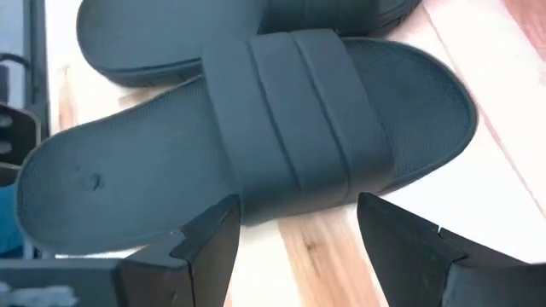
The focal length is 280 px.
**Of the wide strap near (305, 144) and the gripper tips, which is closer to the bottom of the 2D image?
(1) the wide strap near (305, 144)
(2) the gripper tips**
2

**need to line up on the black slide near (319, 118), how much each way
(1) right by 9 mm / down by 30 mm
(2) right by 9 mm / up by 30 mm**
2

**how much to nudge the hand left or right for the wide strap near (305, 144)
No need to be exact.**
right by 3 mm

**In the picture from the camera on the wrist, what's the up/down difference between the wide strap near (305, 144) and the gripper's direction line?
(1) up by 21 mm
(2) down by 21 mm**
1

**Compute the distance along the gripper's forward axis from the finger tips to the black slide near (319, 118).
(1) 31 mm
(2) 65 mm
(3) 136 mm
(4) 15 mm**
4

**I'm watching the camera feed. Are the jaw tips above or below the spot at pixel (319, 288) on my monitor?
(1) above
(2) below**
1

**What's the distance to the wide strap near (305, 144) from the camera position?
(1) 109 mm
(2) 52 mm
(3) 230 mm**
1

